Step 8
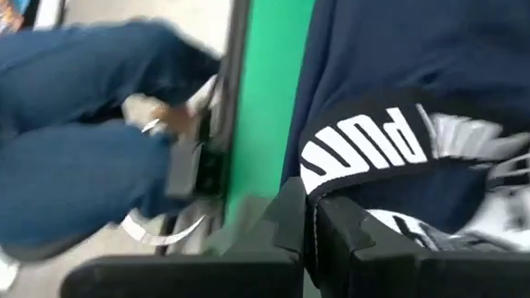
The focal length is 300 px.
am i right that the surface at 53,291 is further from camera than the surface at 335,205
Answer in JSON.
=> {"result": true}
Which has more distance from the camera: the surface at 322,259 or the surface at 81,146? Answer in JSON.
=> {"result": "surface at 81,146"}
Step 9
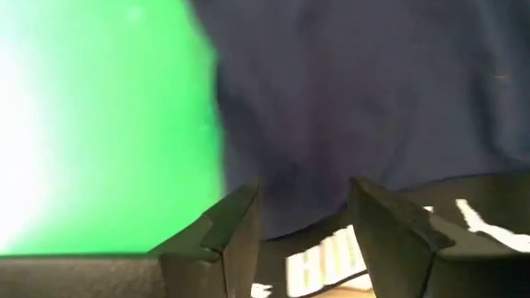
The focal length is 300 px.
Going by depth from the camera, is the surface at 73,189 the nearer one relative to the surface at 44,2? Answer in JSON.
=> {"result": false}
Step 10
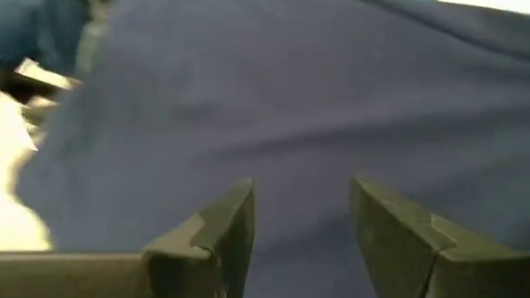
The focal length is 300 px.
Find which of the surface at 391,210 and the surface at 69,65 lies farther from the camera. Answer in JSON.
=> {"result": "surface at 69,65"}
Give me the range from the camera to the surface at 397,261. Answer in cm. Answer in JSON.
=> {"result_cm": 7.2}
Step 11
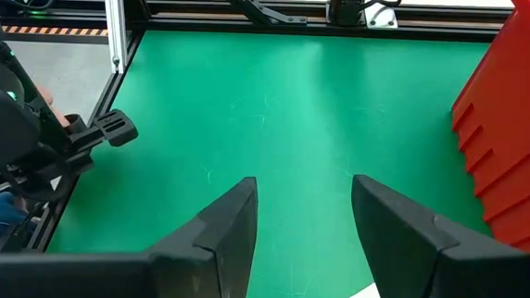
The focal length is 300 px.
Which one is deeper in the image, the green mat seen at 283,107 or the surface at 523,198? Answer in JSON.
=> {"result": "green mat seen at 283,107"}
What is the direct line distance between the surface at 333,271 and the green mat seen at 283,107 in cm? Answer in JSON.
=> {"result_cm": 23.1}
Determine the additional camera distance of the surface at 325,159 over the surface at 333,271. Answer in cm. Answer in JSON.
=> {"result_cm": 7.0}
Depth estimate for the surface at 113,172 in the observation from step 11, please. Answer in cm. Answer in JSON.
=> {"result_cm": 39.8}
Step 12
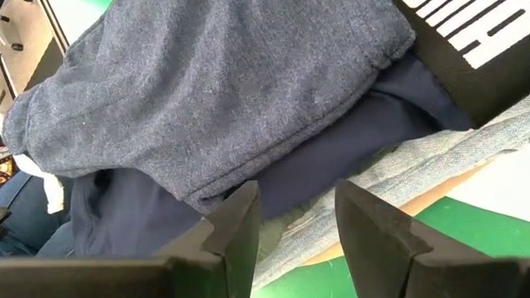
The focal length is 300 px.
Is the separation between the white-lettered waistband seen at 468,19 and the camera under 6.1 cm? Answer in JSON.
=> {"result": false}
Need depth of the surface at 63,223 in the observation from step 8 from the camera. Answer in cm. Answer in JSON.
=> {"result_cm": 53.0}
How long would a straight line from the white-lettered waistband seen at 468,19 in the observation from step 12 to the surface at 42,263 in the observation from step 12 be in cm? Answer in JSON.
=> {"result_cm": 14.0}
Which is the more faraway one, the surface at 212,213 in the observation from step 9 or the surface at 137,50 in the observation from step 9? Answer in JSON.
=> {"result": "surface at 137,50 in the observation from step 9"}
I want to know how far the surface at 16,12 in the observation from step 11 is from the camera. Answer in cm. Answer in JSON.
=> {"result_cm": 54.4}
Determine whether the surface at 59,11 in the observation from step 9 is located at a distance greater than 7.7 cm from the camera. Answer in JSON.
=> {"result": true}
